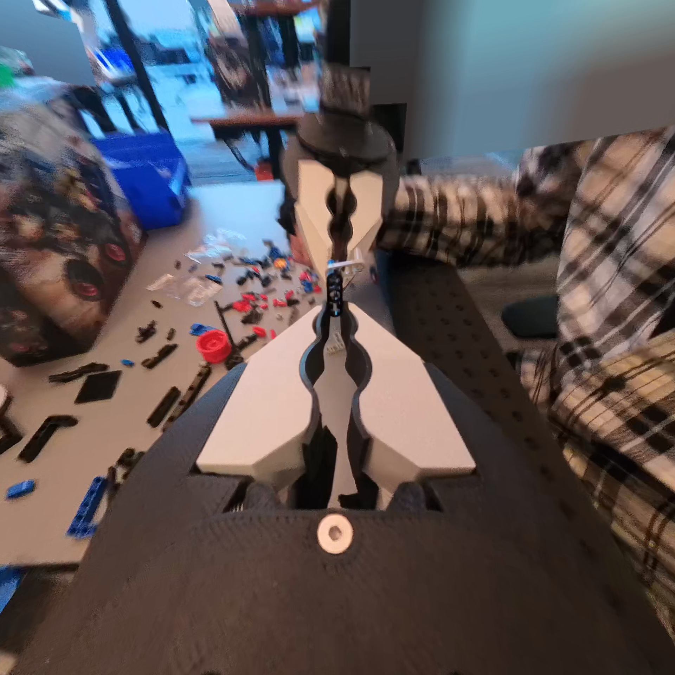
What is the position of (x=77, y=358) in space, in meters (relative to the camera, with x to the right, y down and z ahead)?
(-0.284, 0.023, 0.309)

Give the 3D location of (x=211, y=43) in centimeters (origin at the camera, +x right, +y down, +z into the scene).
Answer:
(-61.0, -142.7, 137.5)

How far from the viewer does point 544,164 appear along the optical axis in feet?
1.020

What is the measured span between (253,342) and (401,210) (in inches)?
9.05

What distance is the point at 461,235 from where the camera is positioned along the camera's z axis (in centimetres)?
34.6

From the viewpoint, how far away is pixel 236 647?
38 mm

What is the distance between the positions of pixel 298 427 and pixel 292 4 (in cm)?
280.5

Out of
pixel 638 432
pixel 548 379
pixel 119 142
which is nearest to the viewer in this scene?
pixel 638 432

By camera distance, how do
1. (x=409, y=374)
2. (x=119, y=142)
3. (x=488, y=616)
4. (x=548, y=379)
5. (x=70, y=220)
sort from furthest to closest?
(x=119, y=142), (x=70, y=220), (x=548, y=379), (x=409, y=374), (x=488, y=616)

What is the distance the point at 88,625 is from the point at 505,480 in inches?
2.94

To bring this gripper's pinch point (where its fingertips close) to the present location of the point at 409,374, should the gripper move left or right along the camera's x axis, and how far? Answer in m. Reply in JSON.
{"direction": "right", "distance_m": 0.023}

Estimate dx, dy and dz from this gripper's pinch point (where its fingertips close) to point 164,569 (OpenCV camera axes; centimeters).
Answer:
(-2.8, 5.2, -10.7)

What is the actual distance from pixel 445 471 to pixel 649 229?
0.920 ft

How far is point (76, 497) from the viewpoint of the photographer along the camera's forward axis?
216 millimetres

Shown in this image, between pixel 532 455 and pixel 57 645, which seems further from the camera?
pixel 532 455

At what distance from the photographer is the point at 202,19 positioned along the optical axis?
4657mm

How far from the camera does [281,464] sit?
2.61 inches

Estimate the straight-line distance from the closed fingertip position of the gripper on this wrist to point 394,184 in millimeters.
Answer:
130

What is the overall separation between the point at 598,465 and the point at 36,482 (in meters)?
0.452

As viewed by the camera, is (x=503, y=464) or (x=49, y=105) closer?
(x=503, y=464)

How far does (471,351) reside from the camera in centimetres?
27.5

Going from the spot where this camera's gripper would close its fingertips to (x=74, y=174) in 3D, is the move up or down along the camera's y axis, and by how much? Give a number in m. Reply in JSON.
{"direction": "up", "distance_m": 0.176}

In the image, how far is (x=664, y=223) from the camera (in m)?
0.204

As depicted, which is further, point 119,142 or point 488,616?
point 119,142

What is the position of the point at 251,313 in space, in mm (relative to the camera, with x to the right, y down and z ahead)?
(-104, -29, 342)

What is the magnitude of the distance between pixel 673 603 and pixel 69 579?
16.88 inches

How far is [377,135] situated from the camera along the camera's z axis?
0.758 ft
